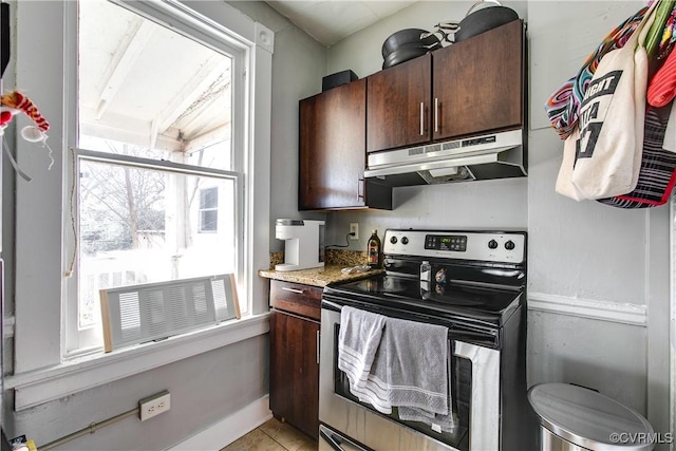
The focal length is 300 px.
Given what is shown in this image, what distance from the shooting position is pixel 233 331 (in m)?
1.74

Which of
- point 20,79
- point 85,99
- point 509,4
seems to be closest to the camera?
point 20,79

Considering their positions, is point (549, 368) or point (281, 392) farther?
point (281, 392)

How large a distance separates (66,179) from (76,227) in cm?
21

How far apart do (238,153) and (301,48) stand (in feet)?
3.29

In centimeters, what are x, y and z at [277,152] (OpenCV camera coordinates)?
(-43, -51, 208)

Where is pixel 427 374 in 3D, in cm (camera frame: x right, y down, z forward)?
(34, 56, 112)

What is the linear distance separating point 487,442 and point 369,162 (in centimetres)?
142

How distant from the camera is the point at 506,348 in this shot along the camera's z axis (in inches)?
42.9

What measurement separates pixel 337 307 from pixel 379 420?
0.52 metres

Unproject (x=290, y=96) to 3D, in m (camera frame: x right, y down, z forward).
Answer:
(-0.34, -0.94, 2.17)

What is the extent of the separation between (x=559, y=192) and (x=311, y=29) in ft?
6.59

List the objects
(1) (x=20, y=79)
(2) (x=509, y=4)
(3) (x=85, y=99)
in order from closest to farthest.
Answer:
1. (1) (x=20, y=79)
2. (3) (x=85, y=99)
3. (2) (x=509, y=4)

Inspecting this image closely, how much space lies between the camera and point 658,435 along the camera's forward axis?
3.48ft

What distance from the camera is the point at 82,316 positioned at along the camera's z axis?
1312 mm

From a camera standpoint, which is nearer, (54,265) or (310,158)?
(54,265)

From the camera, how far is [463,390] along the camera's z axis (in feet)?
3.65

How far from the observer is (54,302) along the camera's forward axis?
117cm

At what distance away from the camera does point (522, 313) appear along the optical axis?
1.41m

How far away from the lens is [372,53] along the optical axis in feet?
7.14

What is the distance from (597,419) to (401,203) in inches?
54.8

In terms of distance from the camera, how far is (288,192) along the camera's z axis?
7.10 feet

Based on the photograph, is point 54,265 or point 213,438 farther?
point 213,438
